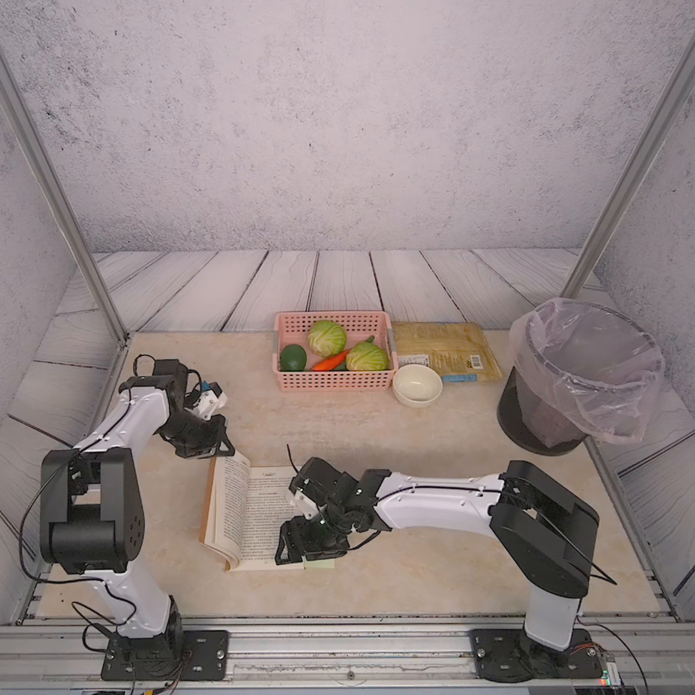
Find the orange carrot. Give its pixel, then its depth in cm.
(327, 364), 114.1 cm
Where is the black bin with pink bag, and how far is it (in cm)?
(582, 369), 93.6 cm
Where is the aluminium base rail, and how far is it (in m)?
(672, 667), 0.728 m
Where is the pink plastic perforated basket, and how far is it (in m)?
(289, 328), 1.210 m
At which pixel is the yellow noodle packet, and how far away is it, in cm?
(461, 352), 116.3 cm
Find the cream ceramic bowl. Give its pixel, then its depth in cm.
(414, 385), 108.2 cm
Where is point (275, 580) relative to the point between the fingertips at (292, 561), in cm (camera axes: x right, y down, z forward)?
-3.1, 4.0, 1.4
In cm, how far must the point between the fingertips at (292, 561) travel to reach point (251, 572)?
8.6
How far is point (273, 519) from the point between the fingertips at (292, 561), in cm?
9.7
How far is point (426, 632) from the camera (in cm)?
77.6
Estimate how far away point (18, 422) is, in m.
0.84
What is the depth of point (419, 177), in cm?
94.9
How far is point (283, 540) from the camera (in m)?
0.78
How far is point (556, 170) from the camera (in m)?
0.94
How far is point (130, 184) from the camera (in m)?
0.95
